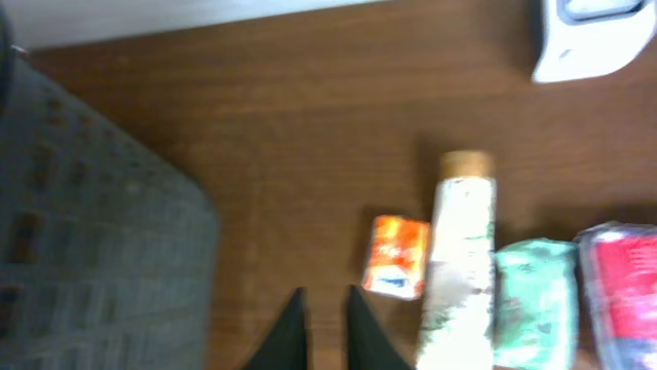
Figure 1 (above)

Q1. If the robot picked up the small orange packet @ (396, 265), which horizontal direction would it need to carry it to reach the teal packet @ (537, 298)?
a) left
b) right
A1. b

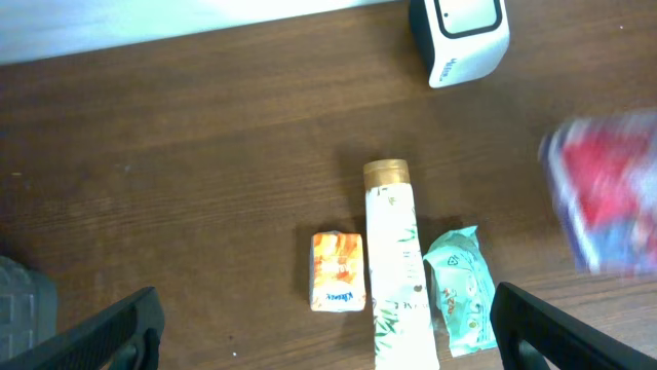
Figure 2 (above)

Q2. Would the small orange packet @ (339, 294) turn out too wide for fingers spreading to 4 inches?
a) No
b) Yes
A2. a

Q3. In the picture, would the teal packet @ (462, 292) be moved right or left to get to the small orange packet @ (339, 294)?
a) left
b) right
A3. a

